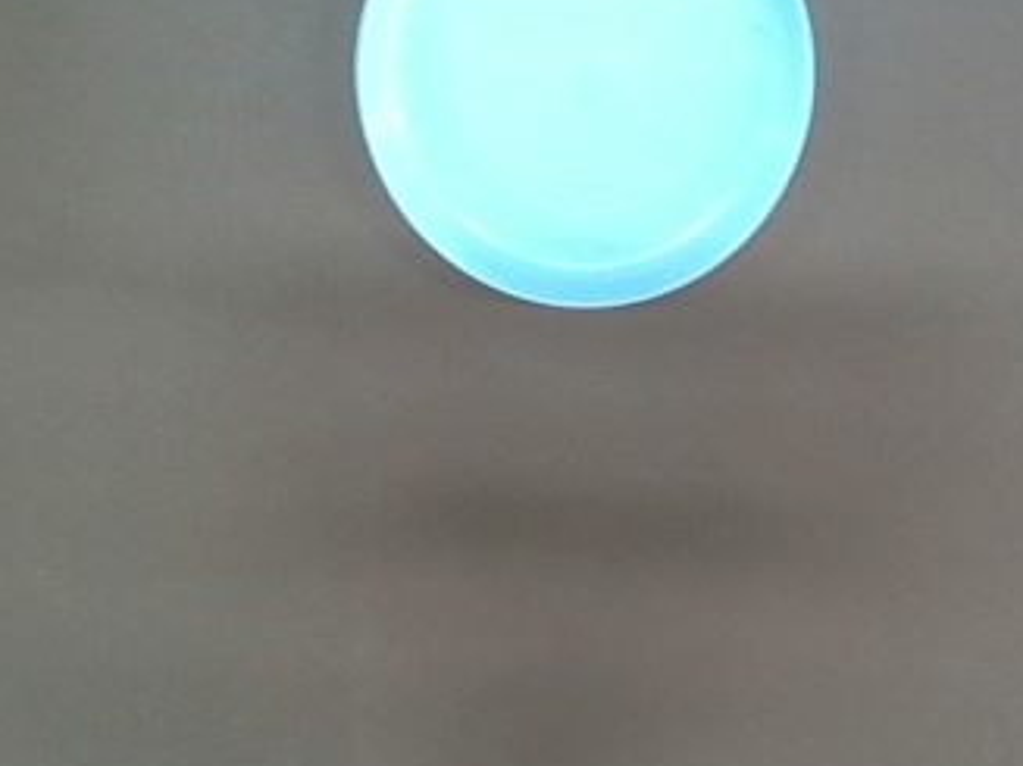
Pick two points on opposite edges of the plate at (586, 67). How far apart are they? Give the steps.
Physical span ≈ 18.9 cm
Opposite edges: (355, 71), (814, 71)
Span in the image = 814 − 355 = 459 px
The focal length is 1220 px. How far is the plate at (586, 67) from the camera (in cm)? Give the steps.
Depth = focal length × physical span / span in the image = 1220 × 18.9 / 459 = 50.2 cm
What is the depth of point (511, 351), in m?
0.548
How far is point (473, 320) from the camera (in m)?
0.543
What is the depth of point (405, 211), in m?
0.510
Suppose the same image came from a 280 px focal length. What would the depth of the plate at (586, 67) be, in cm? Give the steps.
Depth = focal length × physical span / span in the image = 280 × 18.9 / 459 = 11.5 cm
